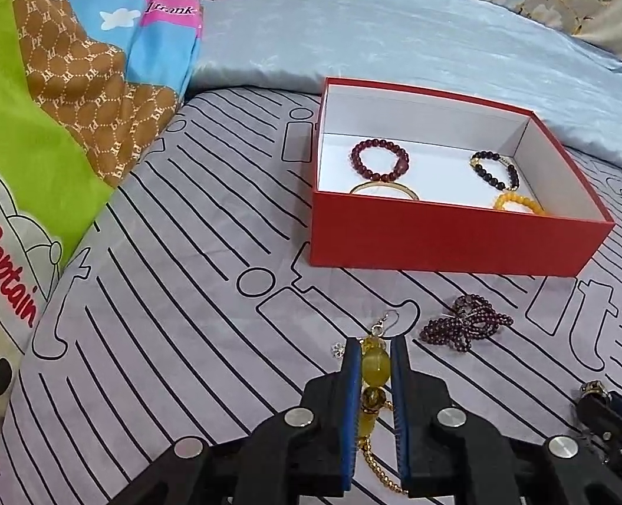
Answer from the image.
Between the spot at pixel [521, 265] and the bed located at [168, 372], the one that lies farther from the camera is the spot at pixel [521, 265].
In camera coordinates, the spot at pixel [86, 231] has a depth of 27 cm.
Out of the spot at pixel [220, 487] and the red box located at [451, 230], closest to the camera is the spot at pixel [220, 487].
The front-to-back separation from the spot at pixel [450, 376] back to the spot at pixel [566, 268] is 4 cm.
